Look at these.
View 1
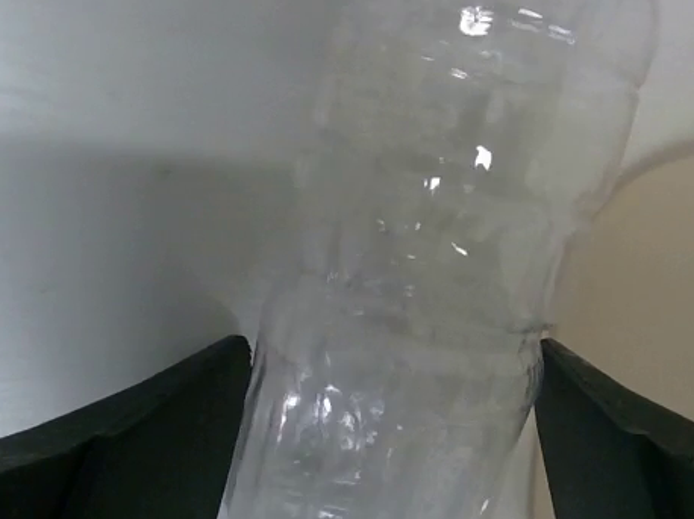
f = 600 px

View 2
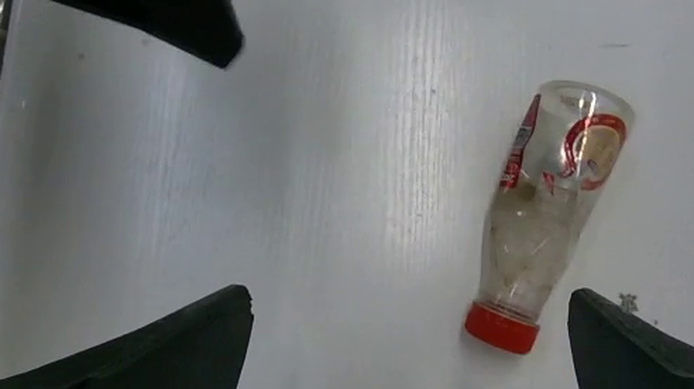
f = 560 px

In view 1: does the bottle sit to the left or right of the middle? right
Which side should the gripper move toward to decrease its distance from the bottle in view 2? right
